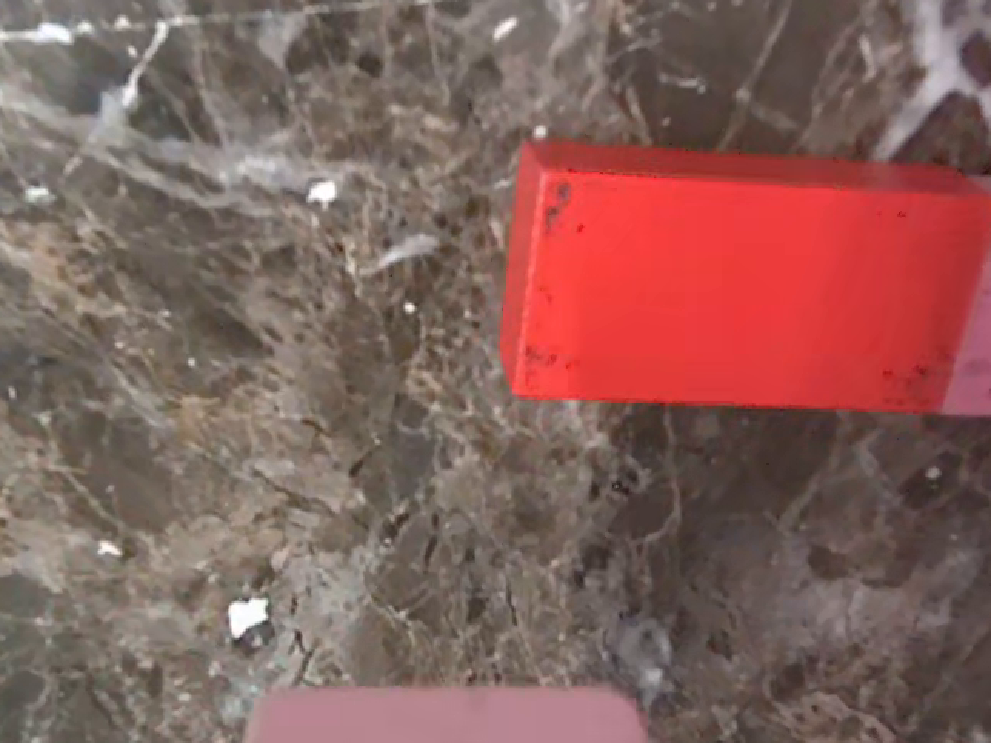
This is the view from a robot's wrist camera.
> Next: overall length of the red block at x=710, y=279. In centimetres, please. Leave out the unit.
6.3
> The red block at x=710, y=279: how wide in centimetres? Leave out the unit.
3.1
